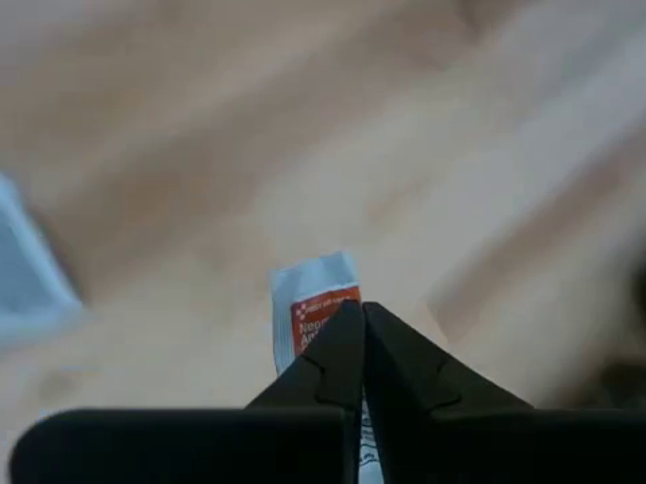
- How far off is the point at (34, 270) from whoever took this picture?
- approx. 14.9 cm
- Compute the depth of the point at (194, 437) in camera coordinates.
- approx. 3.6 cm
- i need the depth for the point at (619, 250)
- approx. 28.1 cm
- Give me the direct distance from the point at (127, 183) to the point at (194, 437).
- approx. 14.1 cm
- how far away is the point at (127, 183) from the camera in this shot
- approx. 15.8 cm
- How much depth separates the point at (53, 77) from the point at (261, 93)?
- approx. 2.9 cm
